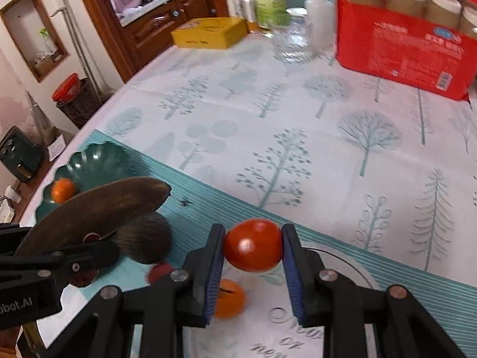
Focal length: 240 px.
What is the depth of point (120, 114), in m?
0.43
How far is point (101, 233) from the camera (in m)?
0.12
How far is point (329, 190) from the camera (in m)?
0.27
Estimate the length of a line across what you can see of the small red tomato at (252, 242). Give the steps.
Real span ≈ 2.7 cm
Opposite edges: (252, 218), (252, 272)
Apparent span = 272 - 218 = 54 px
